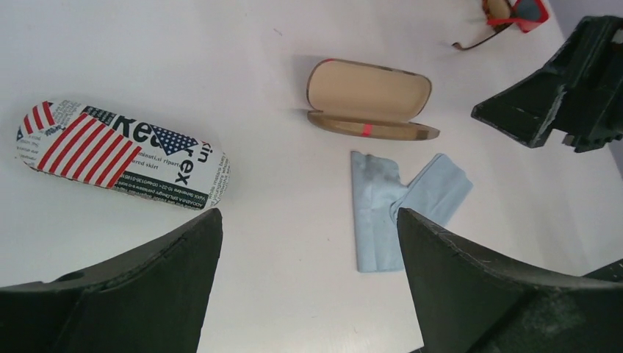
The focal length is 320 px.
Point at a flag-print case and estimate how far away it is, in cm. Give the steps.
Pixel: (92, 146)
Edge pixels: (113, 189), (133, 118)
Apparent size = sqrt((133 - 113)^2 + (189 - 118)^2) = 74 px
True size: about 5.9 cm
Depth = focal length * true size / apparent size = 320 * 5.9 / 74 = 25.5 cm
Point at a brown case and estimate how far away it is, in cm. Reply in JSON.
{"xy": [366, 98], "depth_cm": 37.4}
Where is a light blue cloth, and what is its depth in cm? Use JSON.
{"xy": [433, 195], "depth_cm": 40.1}
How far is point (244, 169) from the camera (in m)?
0.32
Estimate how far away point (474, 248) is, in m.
0.10
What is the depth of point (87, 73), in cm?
28.8
